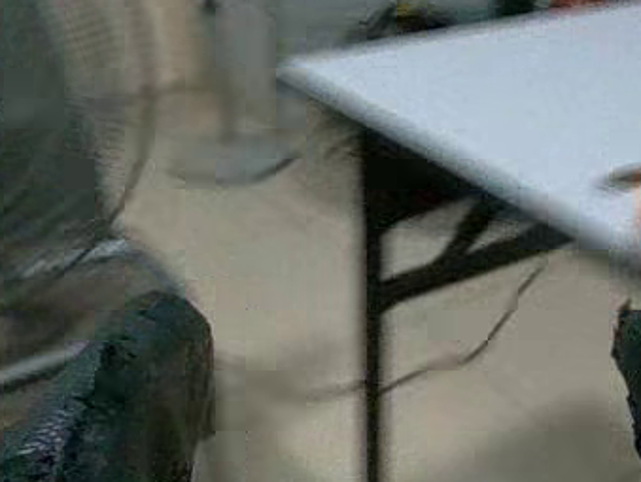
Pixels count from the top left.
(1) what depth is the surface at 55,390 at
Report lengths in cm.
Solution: Around 7.0 cm.
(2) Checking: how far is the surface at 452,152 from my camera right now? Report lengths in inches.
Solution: About 20.6 in from the camera.
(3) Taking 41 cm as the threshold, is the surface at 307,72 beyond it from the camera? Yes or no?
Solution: yes
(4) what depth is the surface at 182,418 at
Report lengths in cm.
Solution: Maybe 8.4 cm.
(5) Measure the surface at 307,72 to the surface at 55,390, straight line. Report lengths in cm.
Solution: It comes to 68.4 cm.
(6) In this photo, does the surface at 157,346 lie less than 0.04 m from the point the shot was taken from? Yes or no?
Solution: no
